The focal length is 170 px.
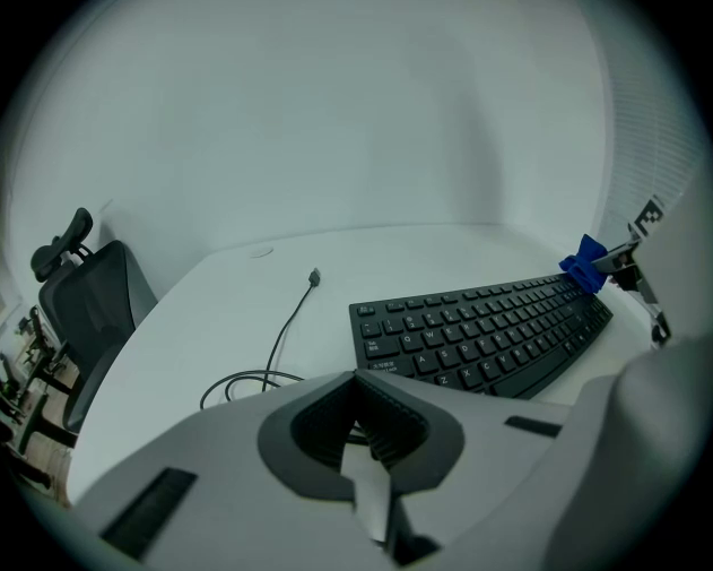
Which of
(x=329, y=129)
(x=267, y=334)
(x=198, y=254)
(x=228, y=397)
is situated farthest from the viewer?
(x=198, y=254)

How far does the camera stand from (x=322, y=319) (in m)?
0.191

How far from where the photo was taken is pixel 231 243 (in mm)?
417

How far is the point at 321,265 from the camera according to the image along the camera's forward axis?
29.8cm

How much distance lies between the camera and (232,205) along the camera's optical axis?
365 millimetres

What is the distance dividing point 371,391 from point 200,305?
0.296m

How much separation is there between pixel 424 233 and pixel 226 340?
1.478ft

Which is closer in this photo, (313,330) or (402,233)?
(313,330)

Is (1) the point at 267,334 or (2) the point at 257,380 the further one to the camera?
(1) the point at 267,334

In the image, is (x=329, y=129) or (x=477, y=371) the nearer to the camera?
(x=477, y=371)

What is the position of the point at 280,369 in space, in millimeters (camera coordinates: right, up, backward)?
(-70, -78, -141)

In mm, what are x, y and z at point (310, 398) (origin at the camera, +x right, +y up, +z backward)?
(-21, -51, -67)

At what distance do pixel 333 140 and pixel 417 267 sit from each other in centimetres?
35.5

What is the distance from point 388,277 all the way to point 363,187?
0.285 meters

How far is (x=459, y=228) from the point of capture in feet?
1.446

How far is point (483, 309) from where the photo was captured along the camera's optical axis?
0.154 m

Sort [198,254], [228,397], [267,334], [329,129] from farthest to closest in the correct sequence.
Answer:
[198,254], [329,129], [267,334], [228,397]

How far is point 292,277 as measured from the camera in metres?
0.271

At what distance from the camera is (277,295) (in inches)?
9.12

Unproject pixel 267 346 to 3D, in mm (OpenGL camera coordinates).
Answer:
(-94, -64, -161)

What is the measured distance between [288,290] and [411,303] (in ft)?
0.574

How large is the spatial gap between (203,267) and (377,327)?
1.489 feet

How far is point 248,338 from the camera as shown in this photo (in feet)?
0.555
